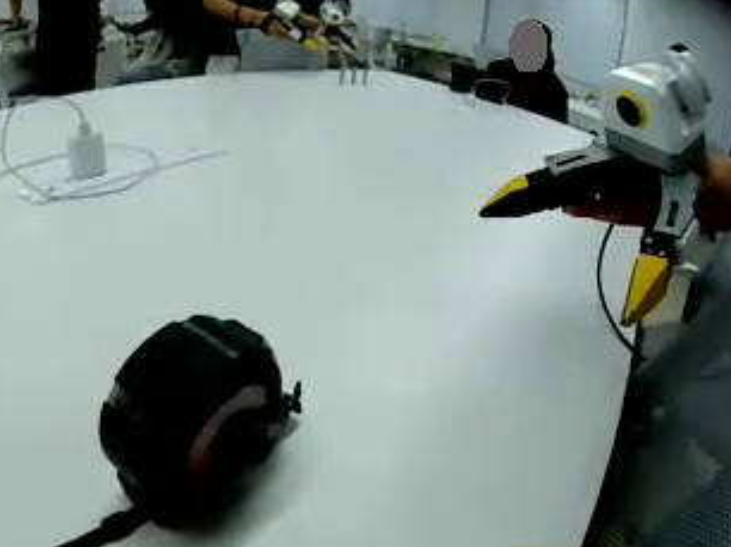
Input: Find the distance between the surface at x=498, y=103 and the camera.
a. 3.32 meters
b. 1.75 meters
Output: b. 1.75 meters
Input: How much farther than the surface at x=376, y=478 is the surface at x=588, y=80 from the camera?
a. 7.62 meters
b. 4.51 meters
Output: b. 4.51 meters
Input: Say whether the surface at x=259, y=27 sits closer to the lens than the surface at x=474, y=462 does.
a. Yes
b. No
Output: b. No
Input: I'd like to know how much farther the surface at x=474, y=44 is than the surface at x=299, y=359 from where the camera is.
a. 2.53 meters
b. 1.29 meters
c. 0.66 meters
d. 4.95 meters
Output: d. 4.95 meters
